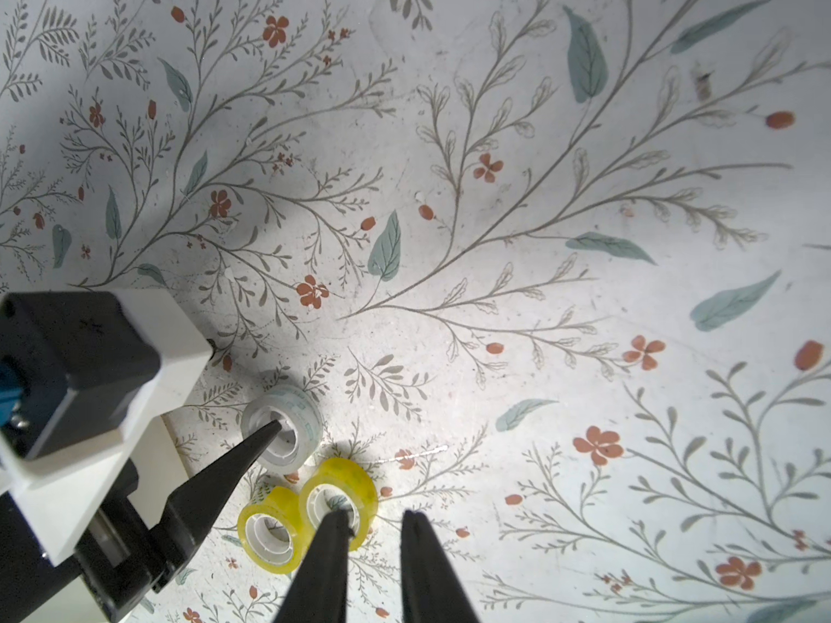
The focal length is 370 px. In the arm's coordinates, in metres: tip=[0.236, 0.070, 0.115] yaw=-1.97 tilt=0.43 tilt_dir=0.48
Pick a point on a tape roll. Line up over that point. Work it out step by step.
Tape roll: pixel (341, 486)
Where the gripper would land: (448, 383)
Error right in the picture ≈ -0.057 m
Error up in the picture ≈ -0.061 m
Picture right, in the arm's axes = (cos(yaw), sin(yaw)) = (cos(-1.97), sin(-1.97)) = (-0.389, -0.921)
Picture up, in the arm's axes = (-sin(yaw), cos(yaw)) = (0.921, -0.389)
Move = error right × picture right + error up × picture up = -0.057 × (-0.389, -0.921) + (-0.061) × (0.921, -0.389) = (-0.034, 0.076) m
Target = tip + move = (0.236, 0.070) + (-0.034, 0.076) = (0.202, 0.146) m
Length of the move = √((-0.034)² + 0.076²) = 0.083 m
Already lined up (within 0.02 m)? 0.083 ≥ 0.02, so no
